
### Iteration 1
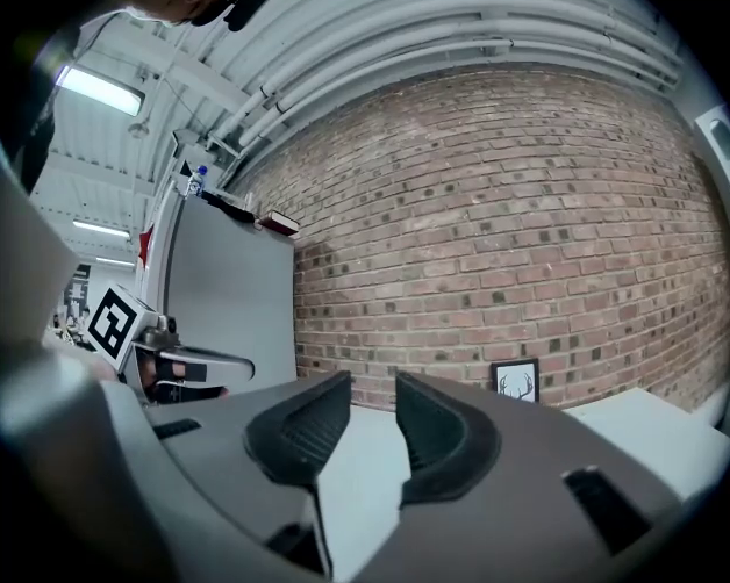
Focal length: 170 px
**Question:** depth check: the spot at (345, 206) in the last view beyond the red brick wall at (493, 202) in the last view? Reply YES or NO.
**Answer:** YES.


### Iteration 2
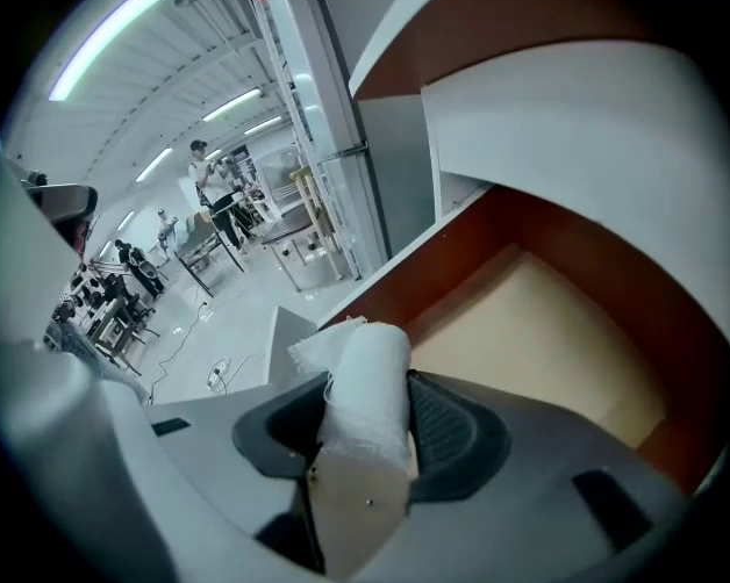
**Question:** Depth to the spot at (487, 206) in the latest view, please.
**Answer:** 156 mm.

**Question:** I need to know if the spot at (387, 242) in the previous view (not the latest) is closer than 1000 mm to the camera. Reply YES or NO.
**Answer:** YES.

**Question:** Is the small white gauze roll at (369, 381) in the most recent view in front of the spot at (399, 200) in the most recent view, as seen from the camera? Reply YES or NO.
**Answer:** YES.

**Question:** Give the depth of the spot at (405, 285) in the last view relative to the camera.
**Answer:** 199 mm.

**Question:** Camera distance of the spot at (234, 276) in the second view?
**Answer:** 1812 mm.

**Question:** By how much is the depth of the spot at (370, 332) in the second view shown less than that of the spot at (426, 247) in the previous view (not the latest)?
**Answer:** 485 mm.

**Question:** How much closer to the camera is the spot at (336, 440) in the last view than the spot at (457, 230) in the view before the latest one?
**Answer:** 475 mm.

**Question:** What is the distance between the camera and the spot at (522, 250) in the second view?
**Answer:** 176 mm.

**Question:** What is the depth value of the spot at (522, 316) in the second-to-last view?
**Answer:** 437 mm.

